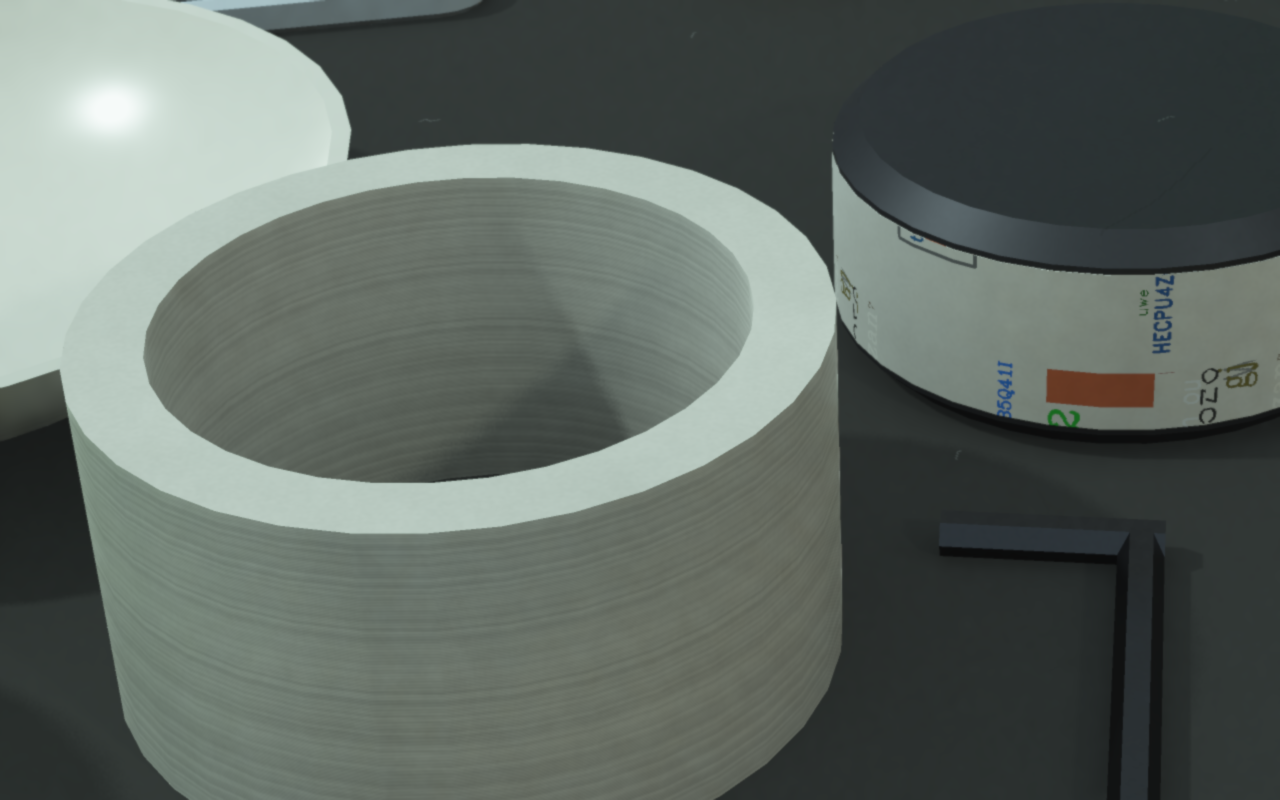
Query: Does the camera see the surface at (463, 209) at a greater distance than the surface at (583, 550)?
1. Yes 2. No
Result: 1
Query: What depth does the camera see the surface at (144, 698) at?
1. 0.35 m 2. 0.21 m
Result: 1
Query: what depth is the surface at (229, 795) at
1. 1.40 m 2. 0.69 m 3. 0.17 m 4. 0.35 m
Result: 4
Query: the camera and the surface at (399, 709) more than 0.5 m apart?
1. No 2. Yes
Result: 1
